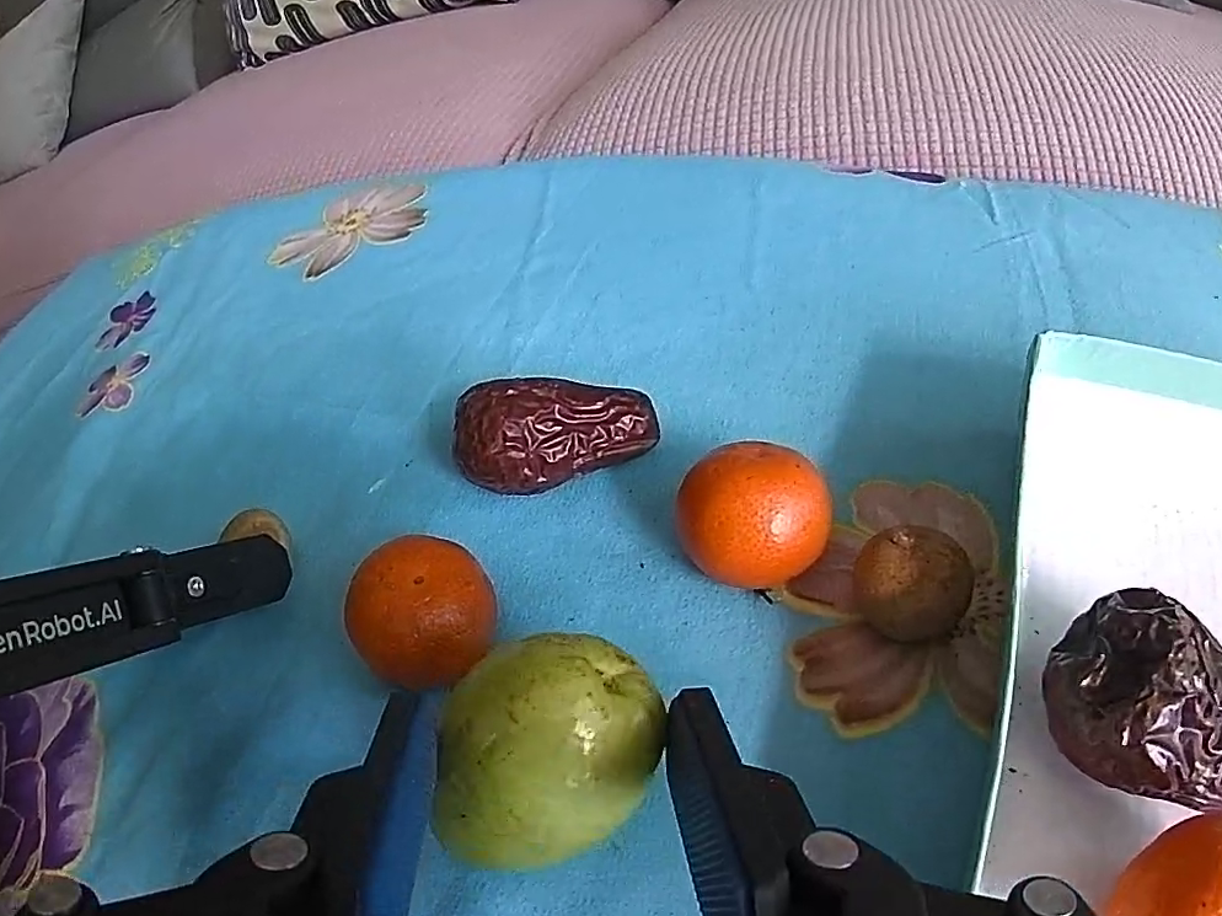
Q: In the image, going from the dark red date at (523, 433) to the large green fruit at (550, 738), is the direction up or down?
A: down
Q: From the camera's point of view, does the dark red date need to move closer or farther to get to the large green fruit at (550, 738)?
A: closer
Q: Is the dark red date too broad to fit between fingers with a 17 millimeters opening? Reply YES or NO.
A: YES
